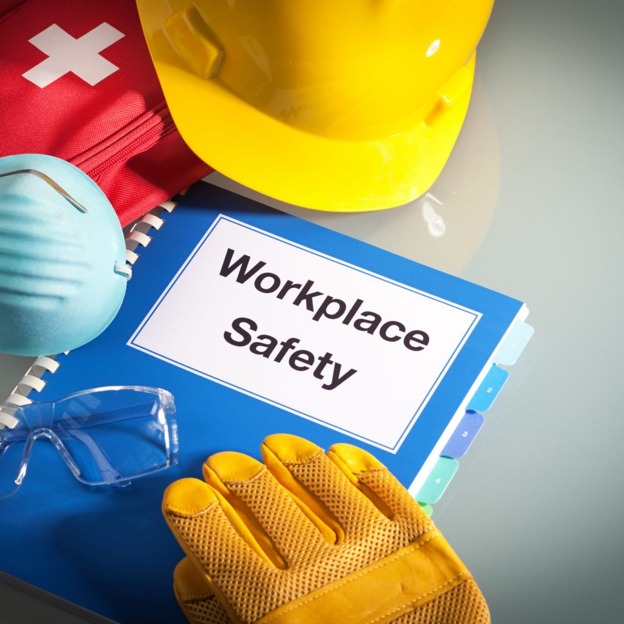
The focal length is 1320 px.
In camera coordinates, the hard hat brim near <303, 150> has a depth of 81 cm.
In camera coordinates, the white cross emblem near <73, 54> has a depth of 85 cm.
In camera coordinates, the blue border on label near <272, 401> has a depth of 77 cm.
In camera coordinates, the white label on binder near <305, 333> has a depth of 80 cm.
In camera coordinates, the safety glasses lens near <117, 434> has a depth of 77 cm.
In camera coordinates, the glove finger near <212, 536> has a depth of 69 cm.
